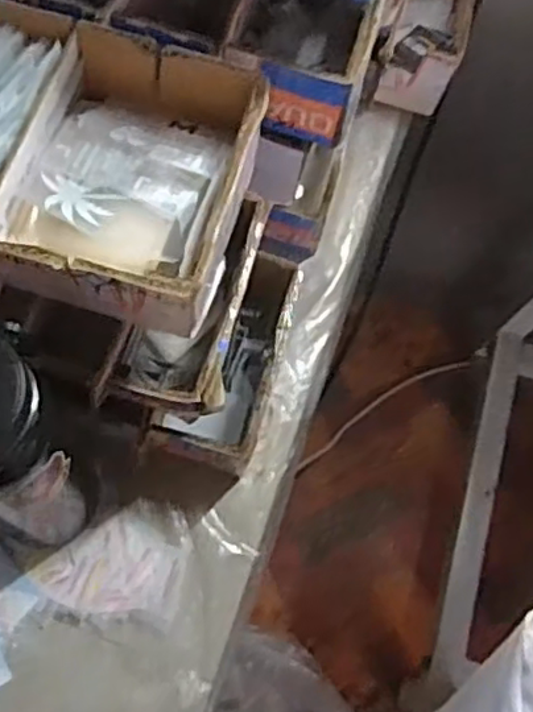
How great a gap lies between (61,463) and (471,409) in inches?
43.78

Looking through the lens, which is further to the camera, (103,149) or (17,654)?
(17,654)

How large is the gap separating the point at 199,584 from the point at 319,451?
84.1 cm

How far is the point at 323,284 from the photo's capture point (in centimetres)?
67.8

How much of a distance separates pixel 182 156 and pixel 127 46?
0.252 feet

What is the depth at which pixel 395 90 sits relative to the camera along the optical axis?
0.701 m

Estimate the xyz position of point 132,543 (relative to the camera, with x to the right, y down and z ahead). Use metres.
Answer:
(-0.102, 0.138, 0.596)

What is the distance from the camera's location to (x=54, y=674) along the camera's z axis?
569 millimetres

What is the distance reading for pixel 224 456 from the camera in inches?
22.01

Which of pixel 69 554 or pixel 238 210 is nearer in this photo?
pixel 238 210

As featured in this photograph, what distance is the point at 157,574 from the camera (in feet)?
1.936

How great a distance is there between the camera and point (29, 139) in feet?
1.434

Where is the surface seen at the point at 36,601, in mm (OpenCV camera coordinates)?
(-169, 177, 580)

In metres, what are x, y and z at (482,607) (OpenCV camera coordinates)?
(0.307, 0.354, 1.179)

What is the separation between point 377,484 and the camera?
142.3cm

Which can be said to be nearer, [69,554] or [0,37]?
[0,37]

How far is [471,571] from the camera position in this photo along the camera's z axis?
3.893 feet

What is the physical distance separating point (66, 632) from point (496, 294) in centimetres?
100.7

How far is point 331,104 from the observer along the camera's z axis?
49.2cm

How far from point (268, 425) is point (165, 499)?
0.329 ft

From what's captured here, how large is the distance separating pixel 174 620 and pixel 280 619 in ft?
2.552
